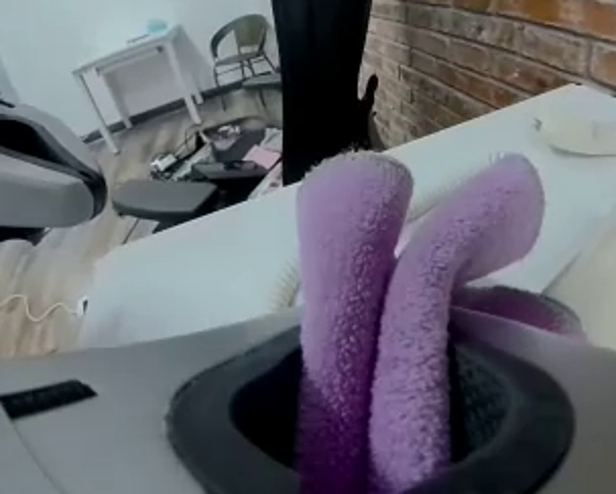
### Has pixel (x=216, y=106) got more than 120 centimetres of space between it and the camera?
yes

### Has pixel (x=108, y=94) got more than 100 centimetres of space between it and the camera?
yes

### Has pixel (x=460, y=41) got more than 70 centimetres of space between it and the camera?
no

